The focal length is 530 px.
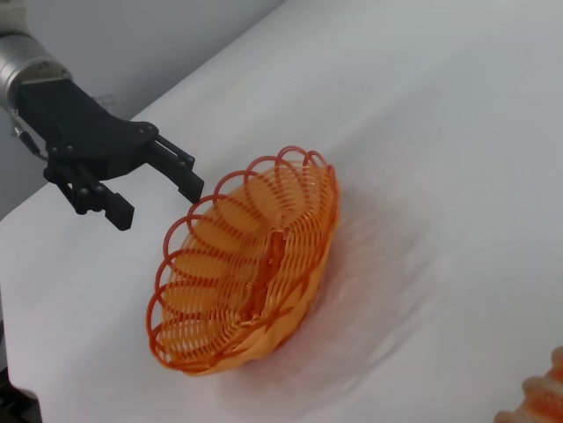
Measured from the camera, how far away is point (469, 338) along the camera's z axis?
0.276 meters

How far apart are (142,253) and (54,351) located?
4.35 inches

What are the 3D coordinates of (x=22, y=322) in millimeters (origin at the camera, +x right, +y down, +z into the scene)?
(-254, 105, 517)

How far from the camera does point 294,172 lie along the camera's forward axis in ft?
1.375

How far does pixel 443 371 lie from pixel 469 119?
21.4 centimetres

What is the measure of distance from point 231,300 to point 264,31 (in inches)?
21.84

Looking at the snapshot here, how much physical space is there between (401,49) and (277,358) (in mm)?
363

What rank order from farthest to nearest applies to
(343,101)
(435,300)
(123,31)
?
(123,31) > (343,101) > (435,300)

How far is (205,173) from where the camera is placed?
56.3 cm

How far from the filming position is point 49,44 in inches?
27.81

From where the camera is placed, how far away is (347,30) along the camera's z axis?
661 mm

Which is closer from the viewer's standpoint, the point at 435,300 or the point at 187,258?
the point at 435,300

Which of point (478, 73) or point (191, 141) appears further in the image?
point (191, 141)

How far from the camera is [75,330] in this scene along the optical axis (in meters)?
0.461

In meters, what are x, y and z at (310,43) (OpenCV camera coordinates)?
(0.029, -0.218, 0.690)

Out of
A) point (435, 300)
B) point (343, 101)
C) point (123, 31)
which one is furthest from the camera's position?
point (123, 31)

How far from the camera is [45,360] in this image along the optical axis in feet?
1.472

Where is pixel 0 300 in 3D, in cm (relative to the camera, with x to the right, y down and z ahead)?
(-30.8, 9.5, 57.7)

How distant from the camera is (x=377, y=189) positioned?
0.400 m

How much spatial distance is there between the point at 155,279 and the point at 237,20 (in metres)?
0.534

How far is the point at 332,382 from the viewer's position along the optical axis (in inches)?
11.71

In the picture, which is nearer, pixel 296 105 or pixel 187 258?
pixel 187 258

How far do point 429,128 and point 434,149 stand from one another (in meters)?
0.030
